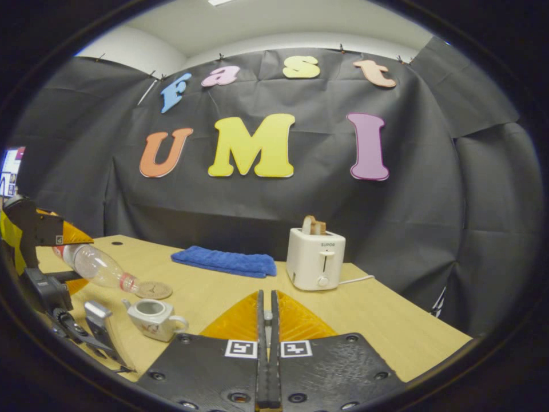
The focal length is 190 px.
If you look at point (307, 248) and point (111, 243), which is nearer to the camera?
point (307, 248)

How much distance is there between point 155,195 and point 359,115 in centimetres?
100.6

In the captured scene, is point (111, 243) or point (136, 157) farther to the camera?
point (136, 157)

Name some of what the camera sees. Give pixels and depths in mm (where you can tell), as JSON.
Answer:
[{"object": "white teapot", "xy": [150, 316], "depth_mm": 162}, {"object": "bottle", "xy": [95, 266]}, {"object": "wooden table", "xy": [387, 325], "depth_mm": 242}, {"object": "white toaster", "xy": [314, 258], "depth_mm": 441}, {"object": "folded blue towel", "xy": [223, 261], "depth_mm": 607}, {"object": "coaster", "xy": [156, 290], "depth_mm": 327}]

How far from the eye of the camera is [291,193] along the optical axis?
70.1 cm

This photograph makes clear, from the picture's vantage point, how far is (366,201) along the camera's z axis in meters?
0.655

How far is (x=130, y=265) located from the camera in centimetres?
43.8

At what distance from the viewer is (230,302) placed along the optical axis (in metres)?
0.351

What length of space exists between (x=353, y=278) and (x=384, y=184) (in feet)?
1.346

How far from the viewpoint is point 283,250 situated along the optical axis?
71.8cm

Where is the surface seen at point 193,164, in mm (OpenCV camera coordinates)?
(-366, -222, 785)

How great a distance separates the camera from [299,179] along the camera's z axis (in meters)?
0.697

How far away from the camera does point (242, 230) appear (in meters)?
0.734

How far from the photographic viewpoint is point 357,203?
663 millimetres

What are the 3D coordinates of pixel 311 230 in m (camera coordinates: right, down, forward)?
(0.110, 0.081, 0.545)

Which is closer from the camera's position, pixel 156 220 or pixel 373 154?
pixel 373 154

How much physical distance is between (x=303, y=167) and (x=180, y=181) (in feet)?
1.777

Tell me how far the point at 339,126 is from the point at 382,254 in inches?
23.70
